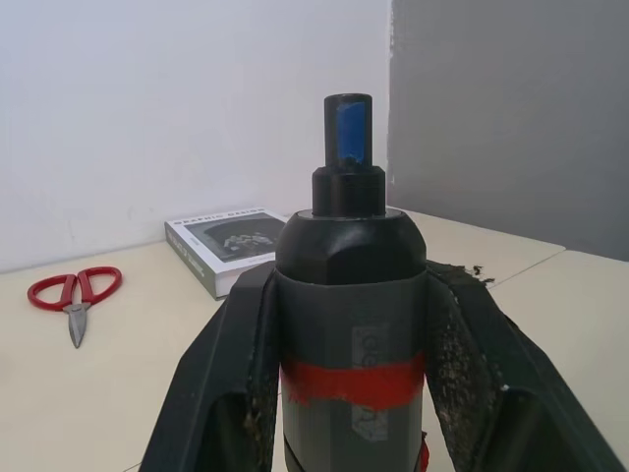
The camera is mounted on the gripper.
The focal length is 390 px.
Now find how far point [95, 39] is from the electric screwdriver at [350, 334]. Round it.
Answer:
Somewhere around 54 centimeters.
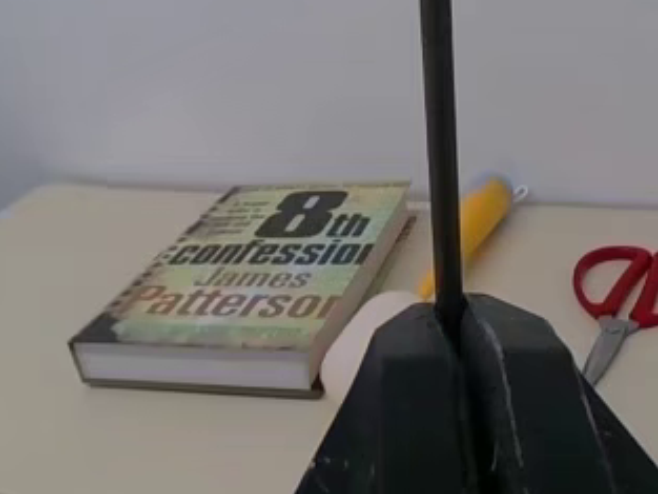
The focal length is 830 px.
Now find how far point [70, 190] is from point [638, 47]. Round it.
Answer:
Somewhere around 58 centimeters.
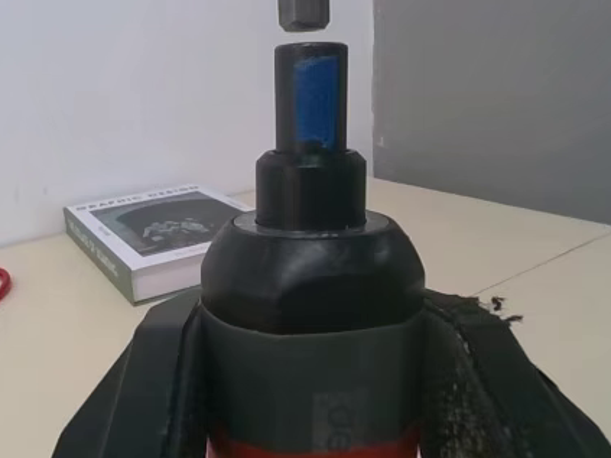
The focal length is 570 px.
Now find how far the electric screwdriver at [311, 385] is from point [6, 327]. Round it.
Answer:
Somewhere around 38 centimeters.
